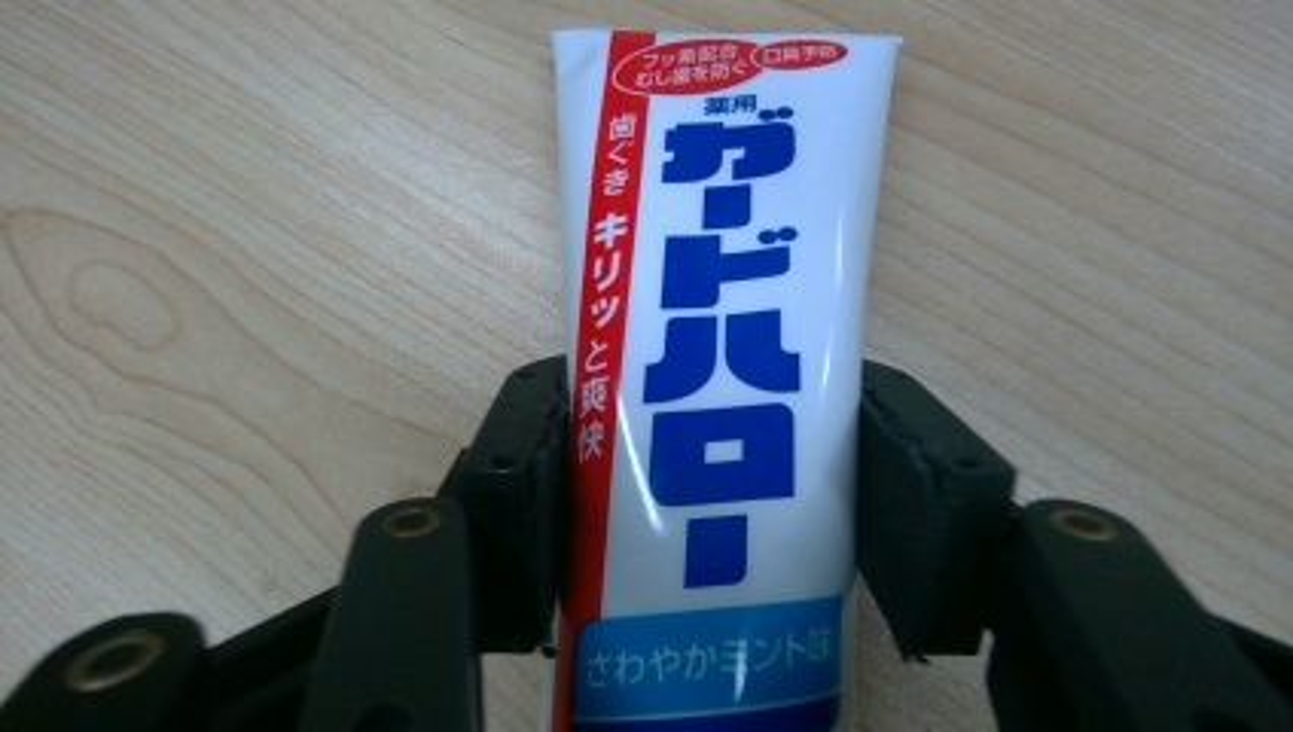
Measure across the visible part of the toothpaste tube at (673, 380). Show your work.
Physical span ≈ 3.4 cm
Opposite edges: (570, 379), (859, 383)
Span in pixels = sqrt((859 - 570)^2 + (383 - 379)^2) = 289 px
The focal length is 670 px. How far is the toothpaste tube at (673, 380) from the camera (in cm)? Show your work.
Depth = focal length * physical span / span in pixels = 670 * 3.4 / 289 = 7.9 cm
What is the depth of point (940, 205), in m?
0.119
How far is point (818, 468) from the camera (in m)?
0.072
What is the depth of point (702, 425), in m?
0.084
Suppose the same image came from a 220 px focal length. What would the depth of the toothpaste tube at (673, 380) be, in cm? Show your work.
Depth = focal length * physical span / span in pixels = 220 * 3.4 / 289 = 2.6 cm
